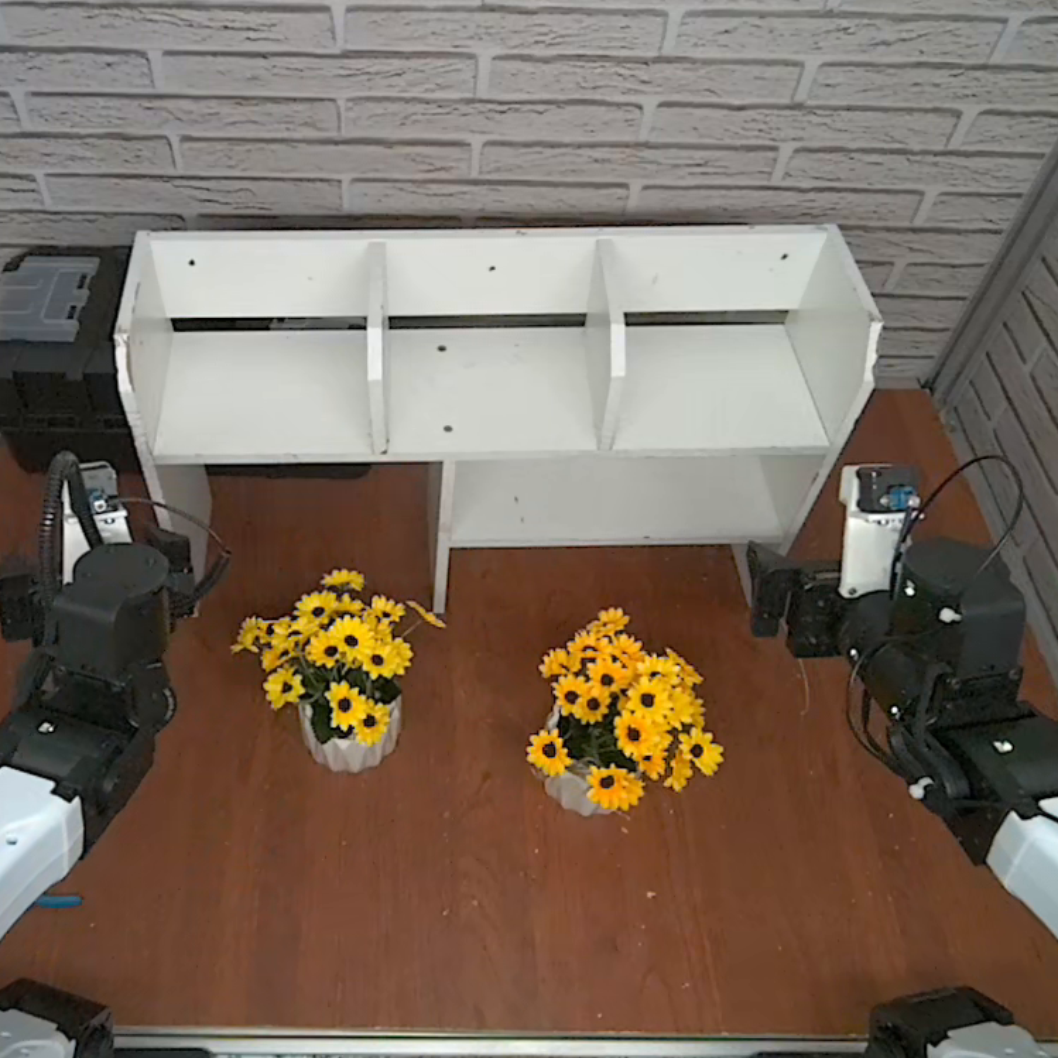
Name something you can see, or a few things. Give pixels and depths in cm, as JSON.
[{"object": "black grey toolbox", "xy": [45, 367], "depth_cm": 102.6}, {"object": "white wooden shelf unit", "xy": [569, 382], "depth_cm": 89.4}]
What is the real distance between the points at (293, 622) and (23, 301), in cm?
47.6
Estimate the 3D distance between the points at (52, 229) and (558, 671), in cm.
73.4
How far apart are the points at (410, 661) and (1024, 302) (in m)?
0.811
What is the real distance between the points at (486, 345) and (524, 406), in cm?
6.4
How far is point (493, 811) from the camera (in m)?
0.904
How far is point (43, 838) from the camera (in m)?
0.543
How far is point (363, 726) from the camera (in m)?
0.823
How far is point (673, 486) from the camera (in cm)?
96.8
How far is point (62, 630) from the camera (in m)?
0.603
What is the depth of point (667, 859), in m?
0.880
